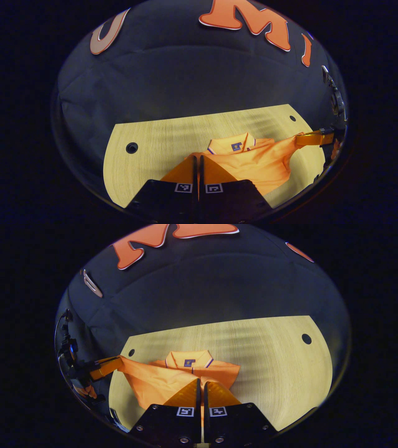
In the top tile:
What's the distance to the shirt located at column 248, row 164 from the camera position, in millimetres? Roughly is fine.
236mm
What's the distance to the surface at column 135, row 172 from the camera position, in millimetres? Roughly is fine.
214mm
What's the distance to the bench located at column 155, row 140 from the camera position, in millimetres? Roughly is fine.
328mm
What's the distance to the surface at column 181, row 40 from the camera position, in millimetres? Roughly is fine.
191mm
What's the distance to the surface at column 242, row 180 from the camera position, in millimetres? Roughly is fine.
63mm
What's the distance to the surface at column 256, row 96 from the camera position, in millimetres? Roughly is fine.
397mm
If I'm looking through this camera, how far away is the surface at column 258, row 149, in millimetres? Roughly is fine.
266mm
Is it the surface at column 176, row 138 or the surface at column 239, row 59 that's farther from the camera?
the surface at column 176, row 138
